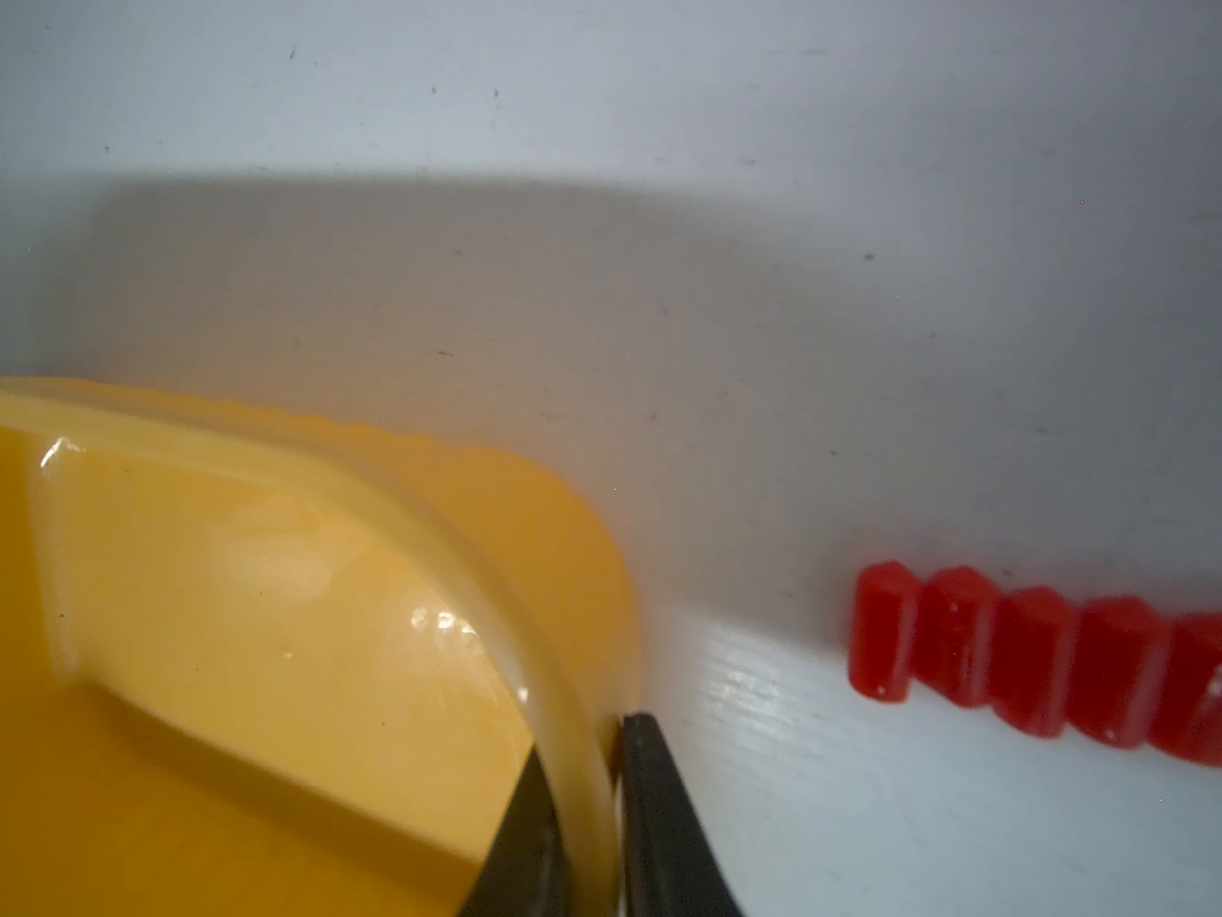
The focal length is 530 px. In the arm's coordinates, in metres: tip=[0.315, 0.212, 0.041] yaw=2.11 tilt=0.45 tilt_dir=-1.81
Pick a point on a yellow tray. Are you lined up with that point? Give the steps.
Yellow tray: at (171, 698)
Spot straight below the gripper: (637, 645)
Gap right in the picture ≈ -0.171 m
Gap up in the picture ≈ -0.050 m
Picture right, in the arm's axes = (cos(yaw), sin(yaw)) = (cos(2.11), sin(2.11)) = (-0.513, 0.858)
Picture up, in the arm's axes = (-sin(yaw), cos(yaw)) = (-0.858, -0.513)
Move = gap right * picture right + gap up * picture up = -0.171 * (-0.513, 0.858) + (-0.050) * (-0.858, -0.513) = (0.131, -0.121) m
New position = tip + move = (0.315, 0.212) + (0.131, -0.121) = (0.446, 0.091) m
Distance to move = sqrt(0.131^2 + (-0.121)^2) = 0.178 m
Lined up (within 0.02 m)? 0.178 >= 0.02, so no
